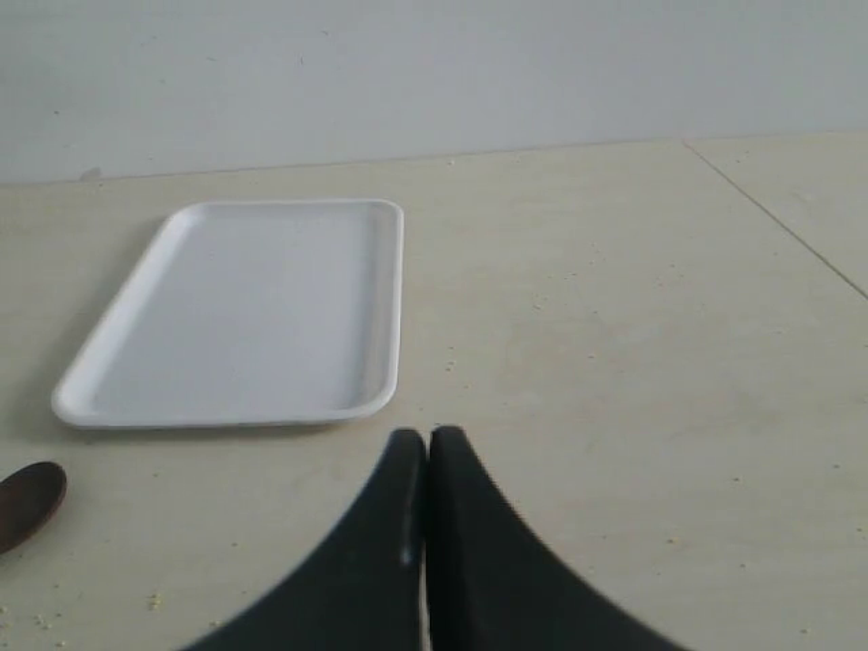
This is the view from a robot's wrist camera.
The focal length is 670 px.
Estimate the vertical offset, in the tool frame, from the end-effector axis to the wooden spoon at (31, 494). Report lengths in m. Reply in plain English.
A correction of 0.128m down.
After going 0.24m forward, am I still short of the white tray at (258, 311)? Yes or no?
Yes
Looking at the gripper, is the wooden spoon at (31, 494) off to its left or its right? Reply in plain English.
It's left for the wooden spoon at (31, 494).
The white tray at (258, 311) sideways from the fingers: how far in m? Reply in plain English.
Best guess: 0.114m left.
How far is it, along the gripper's heading, from the fingertips to the wooden spoon at (31, 494) in m? Reply in plain English.
Still 0.168m.
